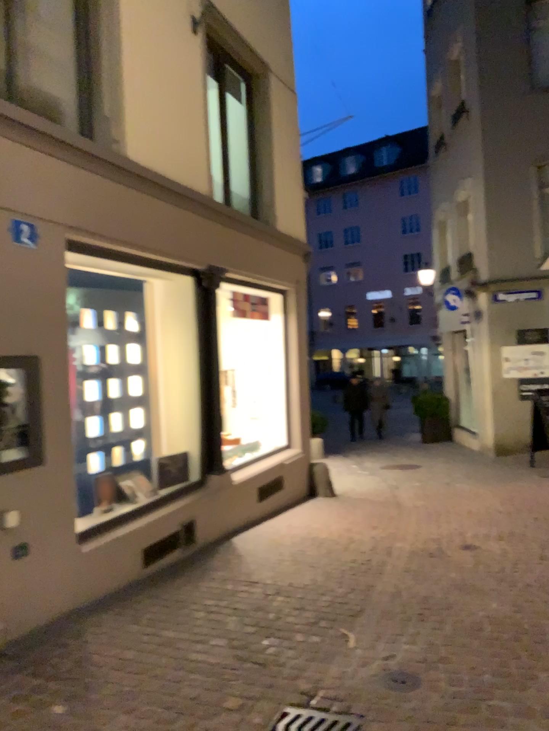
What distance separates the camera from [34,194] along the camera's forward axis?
11.8ft

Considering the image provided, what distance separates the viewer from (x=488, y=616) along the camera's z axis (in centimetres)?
363

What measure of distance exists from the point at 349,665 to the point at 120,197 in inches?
132

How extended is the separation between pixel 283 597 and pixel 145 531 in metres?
1.21

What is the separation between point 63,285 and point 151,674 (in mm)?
2280

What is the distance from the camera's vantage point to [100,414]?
16.0 feet

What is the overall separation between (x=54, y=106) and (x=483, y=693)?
4319 mm

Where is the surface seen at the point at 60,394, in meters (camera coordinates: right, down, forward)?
(-1.31, 0.23, 3.75)

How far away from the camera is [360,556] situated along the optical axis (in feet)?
16.4

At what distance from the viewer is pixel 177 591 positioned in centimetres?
420

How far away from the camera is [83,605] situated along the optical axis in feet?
12.8

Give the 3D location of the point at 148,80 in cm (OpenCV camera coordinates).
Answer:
(-97, -216, 474)

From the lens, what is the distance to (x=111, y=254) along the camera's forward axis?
439cm

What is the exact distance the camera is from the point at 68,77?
431 cm

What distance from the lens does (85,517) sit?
462cm

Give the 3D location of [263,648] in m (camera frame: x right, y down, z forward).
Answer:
(-0.06, 1.57, 3.29)

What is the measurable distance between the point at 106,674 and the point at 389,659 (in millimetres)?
1426
